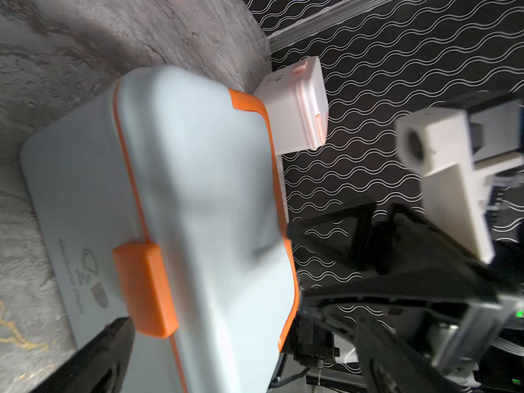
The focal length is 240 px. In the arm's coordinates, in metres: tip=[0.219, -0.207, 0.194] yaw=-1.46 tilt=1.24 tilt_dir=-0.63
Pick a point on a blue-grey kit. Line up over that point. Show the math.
Blue-grey kit: pixel (206, 182)
Spot straight below the gripper: (28, 307)
Gap right in the picture ≈ 0.011 m
Gap up in the picture ≈ 0.070 m
Picture right, in the arm's axes = (cos(yaw), sin(yaw)) = (cos(-1.46), sin(-1.46)) = (0.111, -0.994)
Picture up, in the arm's axes = (-sin(yaw), cos(yaw)) = (0.994, 0.111)
Move = gap right × picture right + gap up × picture up = 0.011 × (0.111, -0.994) + 0.070 × (0.994, 0.111) = (0.071, -0.003) m
Goal = tip + move = (0.219, -0.207) + (0.071, -0.003) = (0.290, -0.210) m
Length of the move = √(0.071² + (-0.003)²) = 0.071 m
Already lined up (within 0.02 m)? 0.071 ≥ 0.02, so no
